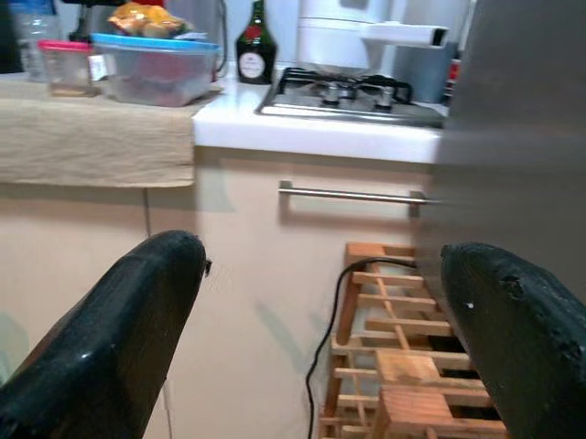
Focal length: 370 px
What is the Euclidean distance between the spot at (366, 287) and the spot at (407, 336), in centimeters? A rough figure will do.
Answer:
Approx. 13 cm.
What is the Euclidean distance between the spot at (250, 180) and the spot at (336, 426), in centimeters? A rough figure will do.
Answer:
Approx. 46 cm.
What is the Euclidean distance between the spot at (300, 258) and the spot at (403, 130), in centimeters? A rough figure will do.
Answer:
Approx. 23 cm.
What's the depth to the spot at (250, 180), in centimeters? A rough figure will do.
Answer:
Approx. 50 cm.
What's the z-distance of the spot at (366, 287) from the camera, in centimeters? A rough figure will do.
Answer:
Approx. 53 cm.
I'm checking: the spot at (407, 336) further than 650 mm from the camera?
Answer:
No.
